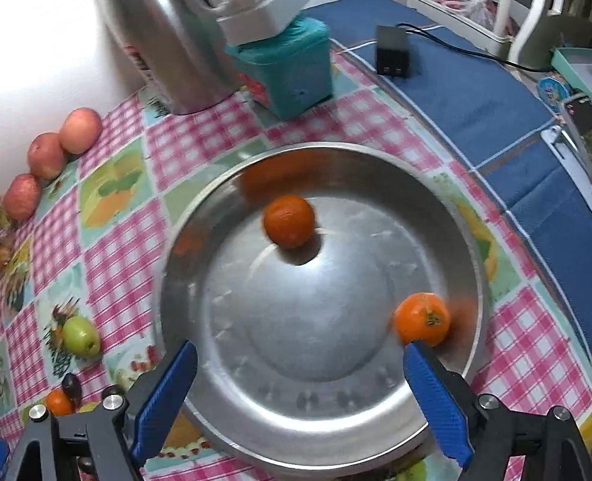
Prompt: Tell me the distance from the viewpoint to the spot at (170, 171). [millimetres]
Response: About 284 millimetres from the camera.

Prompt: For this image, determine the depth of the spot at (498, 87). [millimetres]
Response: Its depth is about 259 millimetres.

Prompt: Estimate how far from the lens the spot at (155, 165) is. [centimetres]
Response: Roughly 29.3 centimetres from the viewpoint.

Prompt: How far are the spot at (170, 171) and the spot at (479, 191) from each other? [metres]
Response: I'd say 0.302 metres.

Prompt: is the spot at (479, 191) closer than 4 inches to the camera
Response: no

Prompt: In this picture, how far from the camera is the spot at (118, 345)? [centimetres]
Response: 22.5 centimetres from the camera.

